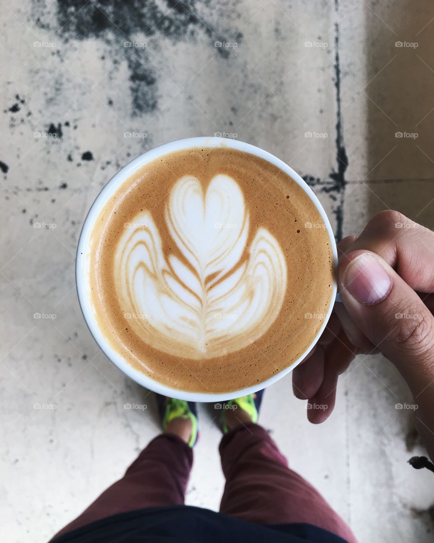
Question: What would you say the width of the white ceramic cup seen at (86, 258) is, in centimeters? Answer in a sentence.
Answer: Width-wise, the white ceramic cup seen at (86, 258) comes in at 10.5 cm.

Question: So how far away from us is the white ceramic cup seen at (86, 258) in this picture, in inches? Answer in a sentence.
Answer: The white ceramic cup seen at (86, 258) sits 8.7 in from the camera.

